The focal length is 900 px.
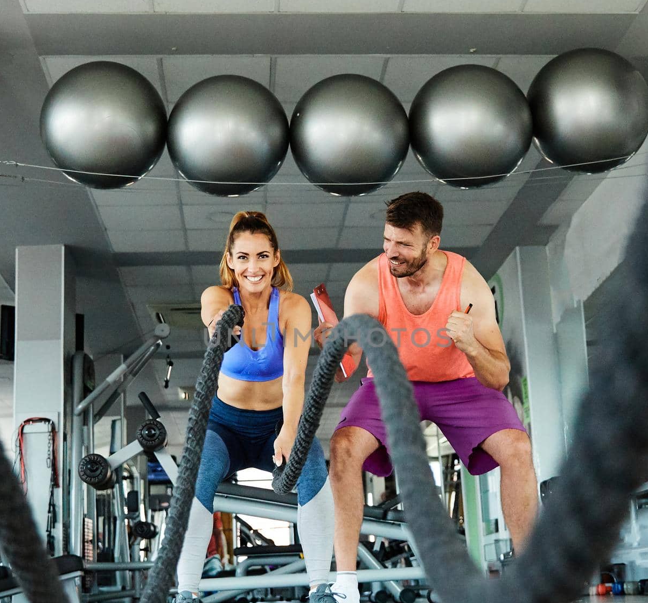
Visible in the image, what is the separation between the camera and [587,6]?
372 cm

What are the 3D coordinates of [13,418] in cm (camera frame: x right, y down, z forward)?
(-211, 79, 606)

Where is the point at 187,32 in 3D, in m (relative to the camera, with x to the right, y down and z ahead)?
(-0.57, -1.12, 3.77)

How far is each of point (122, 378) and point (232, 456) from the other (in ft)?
12.5

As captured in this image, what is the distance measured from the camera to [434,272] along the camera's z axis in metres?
2.62

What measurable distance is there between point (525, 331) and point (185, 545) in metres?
4.47

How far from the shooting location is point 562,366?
6.22 m

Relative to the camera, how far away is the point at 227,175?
3.24m

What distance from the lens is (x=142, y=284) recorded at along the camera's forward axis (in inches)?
272

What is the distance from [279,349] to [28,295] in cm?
413

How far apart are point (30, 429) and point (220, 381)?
384cm

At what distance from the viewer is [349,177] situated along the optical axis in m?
3.24

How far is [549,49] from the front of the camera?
4041 mm

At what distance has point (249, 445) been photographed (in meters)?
2.49

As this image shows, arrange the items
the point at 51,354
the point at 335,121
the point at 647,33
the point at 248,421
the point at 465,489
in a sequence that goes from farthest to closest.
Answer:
the point at 465,489
the point at 51,354
the point at 647,33
the point at 335,121
the point at 248,421

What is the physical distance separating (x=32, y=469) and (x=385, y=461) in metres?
3.97

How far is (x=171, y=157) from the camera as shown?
344 cm

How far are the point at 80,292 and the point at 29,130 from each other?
265cm

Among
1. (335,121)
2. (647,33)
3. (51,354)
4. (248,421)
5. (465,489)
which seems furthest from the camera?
(465,489)

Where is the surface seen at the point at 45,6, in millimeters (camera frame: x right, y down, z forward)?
(-1099, -1163, 3582)

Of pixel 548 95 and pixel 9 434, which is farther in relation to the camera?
pixel 9 434

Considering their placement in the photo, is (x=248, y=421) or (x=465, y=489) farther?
(x=465, y=489)

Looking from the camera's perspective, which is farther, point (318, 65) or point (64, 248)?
point (64, 248)
